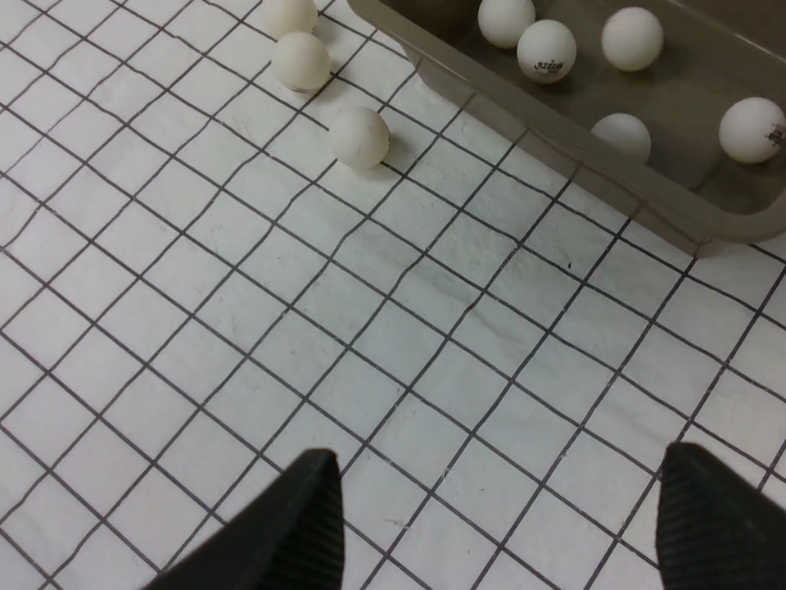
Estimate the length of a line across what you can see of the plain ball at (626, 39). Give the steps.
Physical span ≈ 4.1 cm
Edges: (602, 39), (663, 39)
Apparent span = 663 − 602 = 61 px
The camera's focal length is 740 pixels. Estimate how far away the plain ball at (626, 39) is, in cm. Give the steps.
Depth = focal length × physical span / apparent span = 740 × 4.1 / 61 = 49.7 cm
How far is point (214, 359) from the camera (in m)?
0.456
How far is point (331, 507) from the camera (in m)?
0.110
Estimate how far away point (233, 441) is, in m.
0.435
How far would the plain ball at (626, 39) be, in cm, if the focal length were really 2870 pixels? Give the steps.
Depth = focal length × physical span / apparent span = 2870 × 4.1 / 61 = 192.9 cm
